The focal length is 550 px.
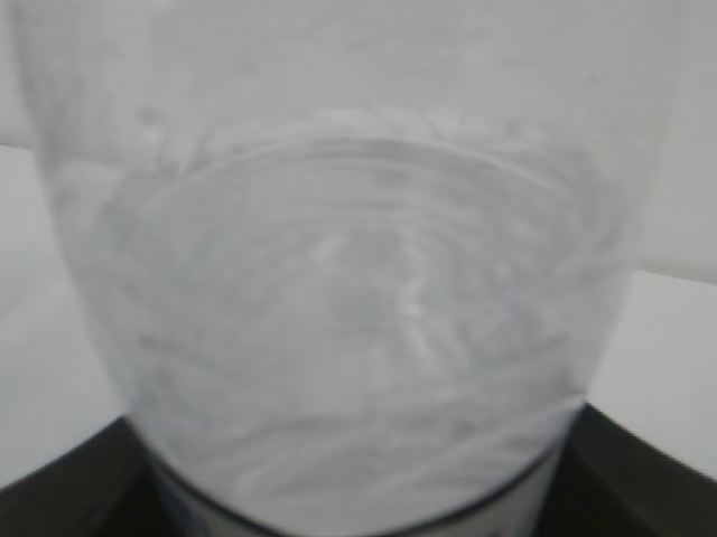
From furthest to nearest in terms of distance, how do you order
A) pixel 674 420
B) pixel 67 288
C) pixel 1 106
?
pixel 1 106, pixel 67 288, pixel 674 420

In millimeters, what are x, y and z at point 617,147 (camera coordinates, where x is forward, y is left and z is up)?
(352, -163, 64)

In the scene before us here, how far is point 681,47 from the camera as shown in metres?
0.313

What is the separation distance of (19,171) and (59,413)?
0.357 m

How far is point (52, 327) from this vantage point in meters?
0.356

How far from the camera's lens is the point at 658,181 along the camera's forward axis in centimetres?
36.0

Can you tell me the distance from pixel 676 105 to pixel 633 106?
0.077 ft

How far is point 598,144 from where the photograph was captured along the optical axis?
0.352m

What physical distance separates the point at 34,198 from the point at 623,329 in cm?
49.8

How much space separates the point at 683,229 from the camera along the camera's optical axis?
0.374 m

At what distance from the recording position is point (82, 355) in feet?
1.095

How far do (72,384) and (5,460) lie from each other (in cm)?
5.2

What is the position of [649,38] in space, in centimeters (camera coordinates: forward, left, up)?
(31.6, -16.4, 12.0)

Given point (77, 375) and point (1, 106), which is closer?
point (77, 375)

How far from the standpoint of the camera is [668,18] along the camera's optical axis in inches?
12.15

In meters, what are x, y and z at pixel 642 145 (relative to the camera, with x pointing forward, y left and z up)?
(0.349, -0.177, 0.065)

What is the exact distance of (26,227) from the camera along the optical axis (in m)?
0.464

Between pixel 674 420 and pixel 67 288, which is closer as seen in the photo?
pixel 674 420

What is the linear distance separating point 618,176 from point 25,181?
523mm

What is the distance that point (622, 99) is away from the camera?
33.6 centimetres

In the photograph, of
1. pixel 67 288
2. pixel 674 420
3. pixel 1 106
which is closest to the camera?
pixel 674 420

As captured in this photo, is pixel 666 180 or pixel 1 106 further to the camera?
pixel 1 106

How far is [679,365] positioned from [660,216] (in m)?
0.109
